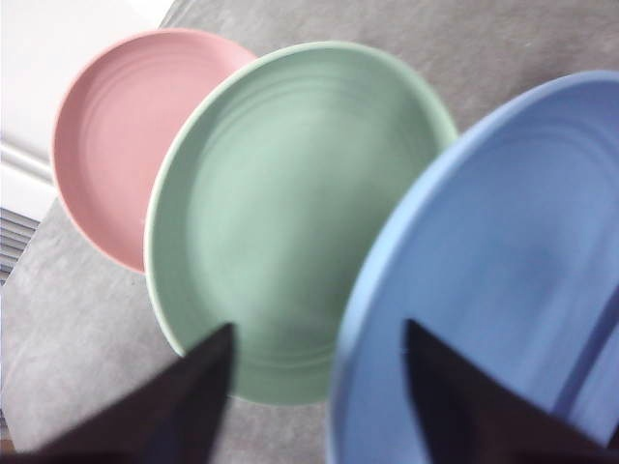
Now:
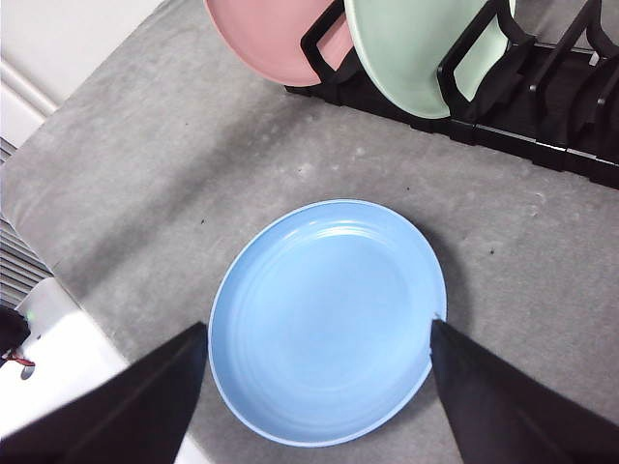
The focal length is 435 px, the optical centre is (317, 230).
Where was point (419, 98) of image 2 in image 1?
hidden
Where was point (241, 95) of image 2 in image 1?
hidden
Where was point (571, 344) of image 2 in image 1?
out of view
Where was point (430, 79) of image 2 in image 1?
hidden
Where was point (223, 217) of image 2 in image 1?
hidden
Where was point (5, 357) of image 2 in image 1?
out of view
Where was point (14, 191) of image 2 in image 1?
[0, 345]
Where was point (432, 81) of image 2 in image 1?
hidden
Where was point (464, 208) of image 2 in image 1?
out of view
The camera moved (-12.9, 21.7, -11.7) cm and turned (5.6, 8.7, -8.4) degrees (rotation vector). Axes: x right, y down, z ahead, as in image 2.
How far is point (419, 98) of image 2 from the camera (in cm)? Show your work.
Same point in image 1: hidden, so can't triangulate
Estimated depth: about 37.9 cm
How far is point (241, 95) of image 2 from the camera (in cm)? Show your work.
Same point in image 1: hidden, so can't triangulate
Estimated depth: about 57.8 cm
